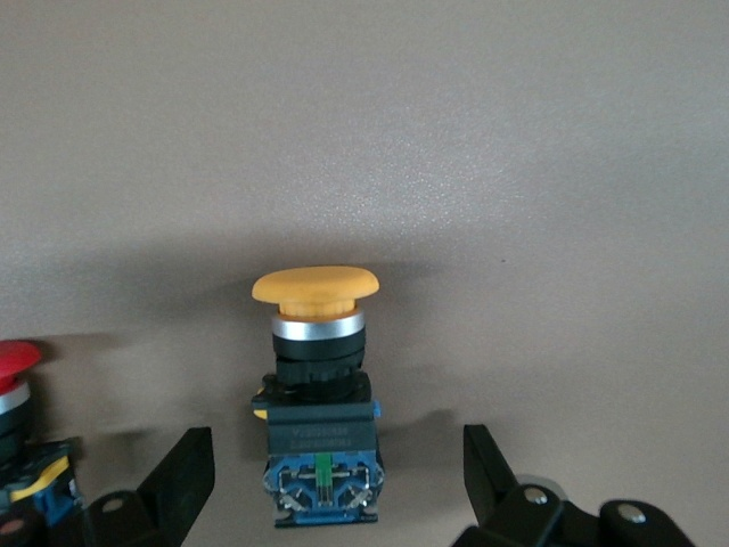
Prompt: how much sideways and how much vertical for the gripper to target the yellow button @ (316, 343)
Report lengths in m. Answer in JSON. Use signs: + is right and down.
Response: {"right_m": -0.005, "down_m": -0.041}

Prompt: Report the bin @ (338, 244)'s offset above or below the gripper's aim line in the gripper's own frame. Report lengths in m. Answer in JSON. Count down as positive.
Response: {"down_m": null}

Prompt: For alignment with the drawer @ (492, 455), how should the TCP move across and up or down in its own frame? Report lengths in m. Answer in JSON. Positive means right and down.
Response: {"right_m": null, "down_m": null}

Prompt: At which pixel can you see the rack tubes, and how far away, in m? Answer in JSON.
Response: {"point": null, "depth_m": null}

